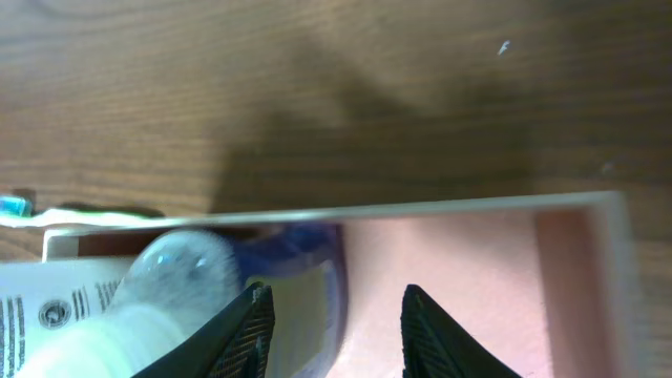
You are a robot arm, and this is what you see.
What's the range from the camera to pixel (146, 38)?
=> Roughly 10.2 inches.
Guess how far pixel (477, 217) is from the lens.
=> Roughly 6.4 inches.
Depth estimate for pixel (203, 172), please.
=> Roughly 8.9 inches.
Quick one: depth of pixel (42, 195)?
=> Roughly 11.3 inches.
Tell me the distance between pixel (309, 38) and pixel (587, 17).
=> Roughly 5.6 inches.
